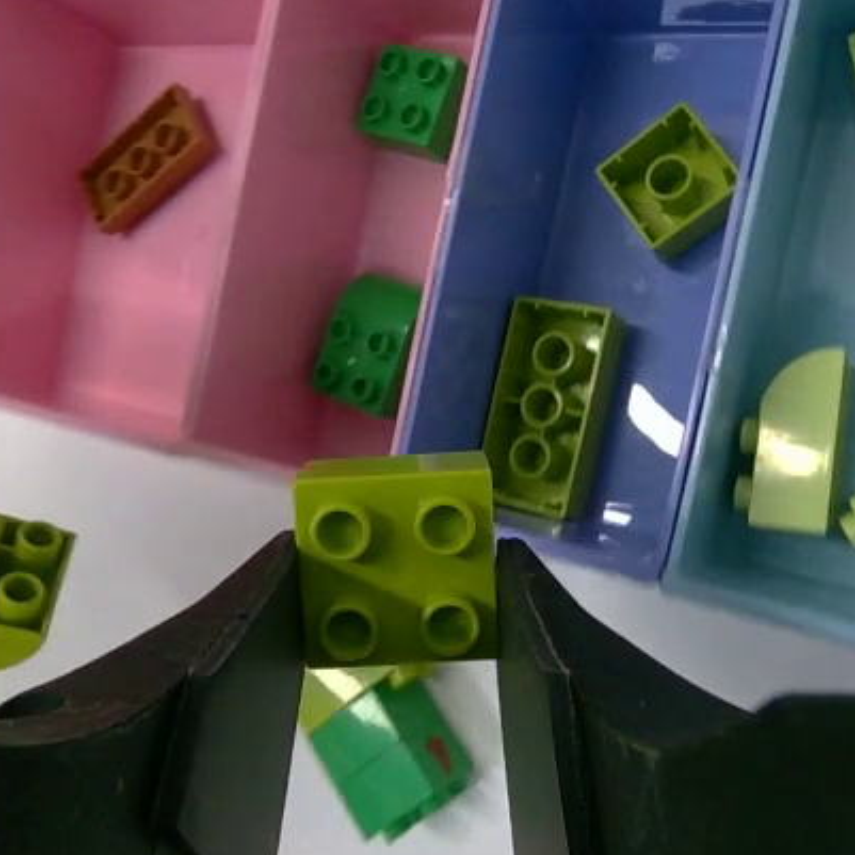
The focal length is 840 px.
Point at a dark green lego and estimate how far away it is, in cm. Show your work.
Position in the image: (412, 97)
Edge pixels: (400, 147), (425, 50)
Apparent size = sqrt((425 - 400)^2 + (147 - 50)^2) = 100 px
True size: about 3.2 cm
Distance from the camera = focal length * true size / apparent size = 840 * 3.2 / 100 = 26.9 cm
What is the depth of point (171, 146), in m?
0.34
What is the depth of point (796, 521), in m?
0.21
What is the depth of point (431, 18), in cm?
29.2
